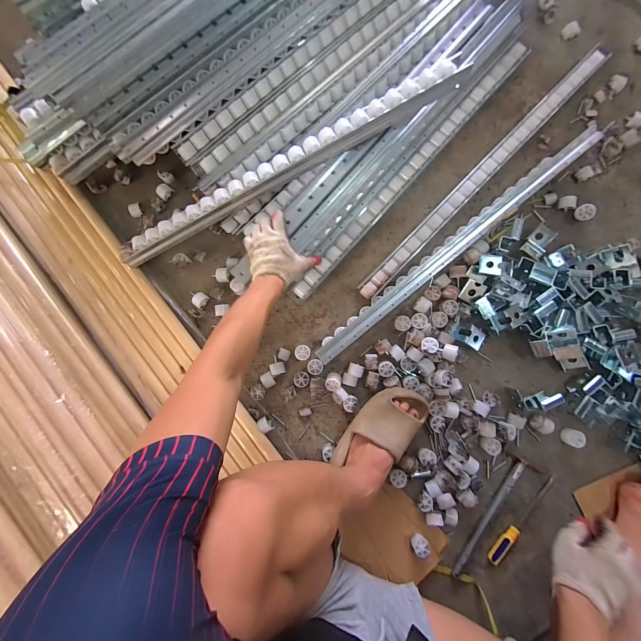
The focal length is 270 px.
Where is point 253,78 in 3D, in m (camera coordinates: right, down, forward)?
(-0.143, -0.515, 0.573)

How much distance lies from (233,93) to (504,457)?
986 mm

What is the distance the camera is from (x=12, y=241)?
63.4 centimetres

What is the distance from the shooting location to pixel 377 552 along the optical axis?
57.9 centimetres

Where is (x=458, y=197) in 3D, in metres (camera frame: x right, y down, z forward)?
(0.315, -0.280, 0.614)

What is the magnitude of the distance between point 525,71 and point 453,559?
116.8 centimetres

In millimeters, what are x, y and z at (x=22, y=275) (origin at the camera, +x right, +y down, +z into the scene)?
(-682, -103, 617)

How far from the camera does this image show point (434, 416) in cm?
59.4

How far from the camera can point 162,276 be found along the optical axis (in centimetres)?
65.3

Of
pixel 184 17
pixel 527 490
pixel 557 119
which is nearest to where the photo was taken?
pixel 184 17

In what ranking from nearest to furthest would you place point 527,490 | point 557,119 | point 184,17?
point 184,17
point 527,490
point 557,119

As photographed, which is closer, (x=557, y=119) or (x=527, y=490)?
(x=527, y=490)

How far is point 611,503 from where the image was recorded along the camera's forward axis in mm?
573

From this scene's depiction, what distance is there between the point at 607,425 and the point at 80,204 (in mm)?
1325

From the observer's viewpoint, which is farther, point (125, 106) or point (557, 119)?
point (557, 119)

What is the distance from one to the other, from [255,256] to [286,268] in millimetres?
73

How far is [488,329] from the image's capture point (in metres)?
0.61

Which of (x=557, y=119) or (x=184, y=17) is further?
(x=557, y=119)

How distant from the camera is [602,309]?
2.030 feet

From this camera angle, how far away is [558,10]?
67.9 centimetres

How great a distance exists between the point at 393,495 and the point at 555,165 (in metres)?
0.83

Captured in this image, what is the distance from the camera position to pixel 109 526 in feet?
0.51

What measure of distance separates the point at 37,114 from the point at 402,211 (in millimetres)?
786
